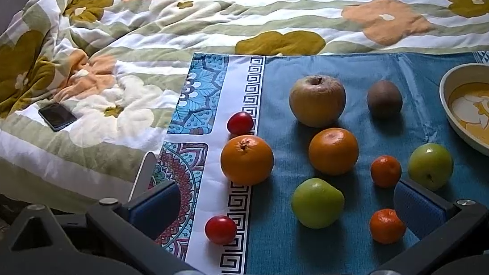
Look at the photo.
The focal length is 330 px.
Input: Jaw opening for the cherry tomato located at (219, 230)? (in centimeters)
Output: About 3.2 cm
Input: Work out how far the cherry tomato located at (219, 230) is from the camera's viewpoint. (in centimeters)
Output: About 31.3 cm
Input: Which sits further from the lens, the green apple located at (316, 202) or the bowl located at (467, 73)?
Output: The bowl
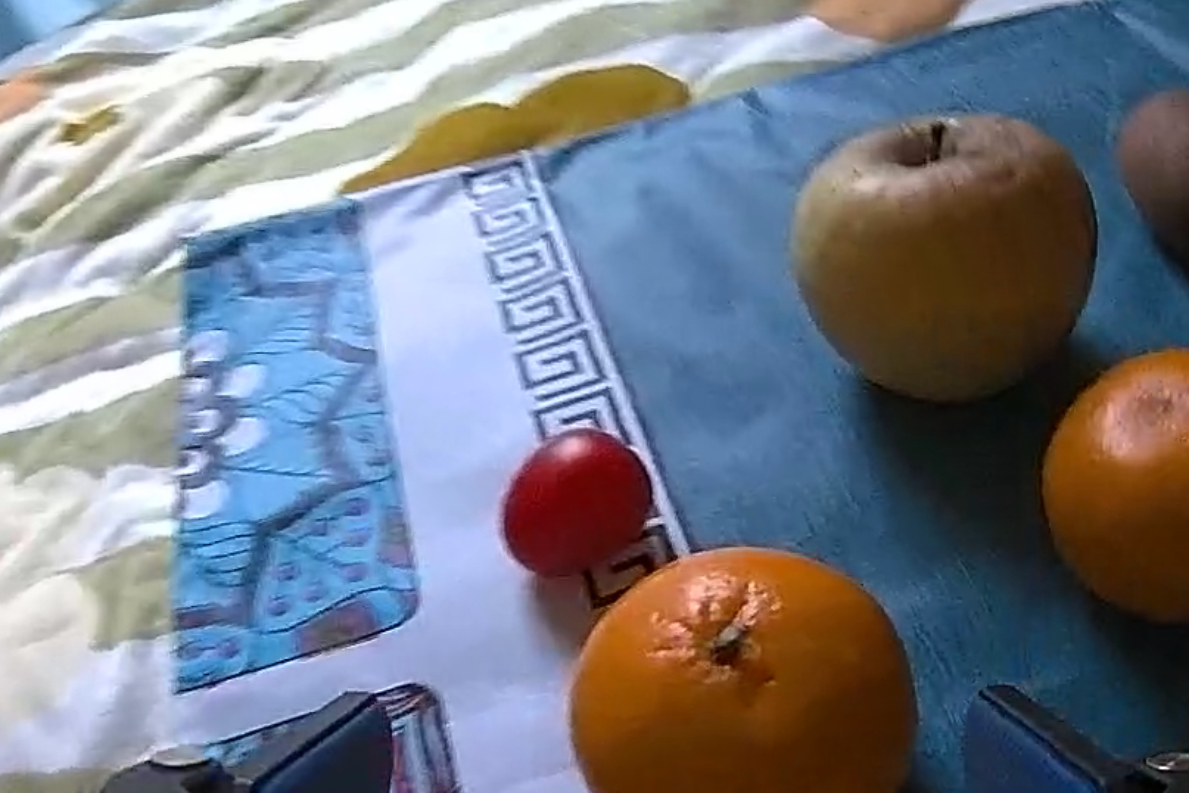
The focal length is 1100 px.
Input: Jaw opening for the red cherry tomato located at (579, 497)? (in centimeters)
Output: About 3.4 cm
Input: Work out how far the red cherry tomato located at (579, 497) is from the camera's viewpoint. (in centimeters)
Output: About 23.7 cm
